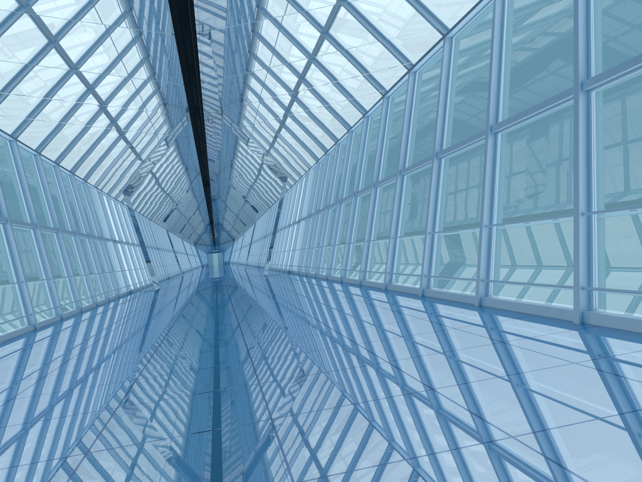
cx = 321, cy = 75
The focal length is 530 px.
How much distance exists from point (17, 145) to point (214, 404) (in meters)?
12.4

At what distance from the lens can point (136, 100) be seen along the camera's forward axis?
9.34m

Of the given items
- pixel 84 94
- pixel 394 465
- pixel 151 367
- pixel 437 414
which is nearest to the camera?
pixel 394 465

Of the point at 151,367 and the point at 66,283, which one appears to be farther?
the point at 66,283

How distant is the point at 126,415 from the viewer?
354 centimetres

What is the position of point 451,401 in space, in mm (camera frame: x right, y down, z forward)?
(744, 1857, 3021)

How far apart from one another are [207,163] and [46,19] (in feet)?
33.6

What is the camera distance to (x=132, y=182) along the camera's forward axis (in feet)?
66.4

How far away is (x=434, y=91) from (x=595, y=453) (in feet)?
118

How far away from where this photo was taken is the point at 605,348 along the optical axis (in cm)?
382

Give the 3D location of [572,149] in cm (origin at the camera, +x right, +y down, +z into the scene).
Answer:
(1982, 581, 4190)

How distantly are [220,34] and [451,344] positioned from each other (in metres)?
4.30

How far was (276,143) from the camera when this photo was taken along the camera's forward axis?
1559 cm

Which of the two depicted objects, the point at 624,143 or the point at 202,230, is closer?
the point at 624,143

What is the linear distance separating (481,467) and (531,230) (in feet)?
124

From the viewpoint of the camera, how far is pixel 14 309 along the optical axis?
2328 cm

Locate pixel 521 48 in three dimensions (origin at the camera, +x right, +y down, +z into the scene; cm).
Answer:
(1701, -226, 4493)

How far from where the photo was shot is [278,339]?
19.5ft

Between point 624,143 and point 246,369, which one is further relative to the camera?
point 624,143

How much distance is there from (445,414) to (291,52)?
596 cm

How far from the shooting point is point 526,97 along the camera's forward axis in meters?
42.3

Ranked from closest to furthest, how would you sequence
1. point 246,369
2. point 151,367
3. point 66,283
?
1. point 246,369
2. point 151,367
3. point 66,283

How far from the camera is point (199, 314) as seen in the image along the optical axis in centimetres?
990
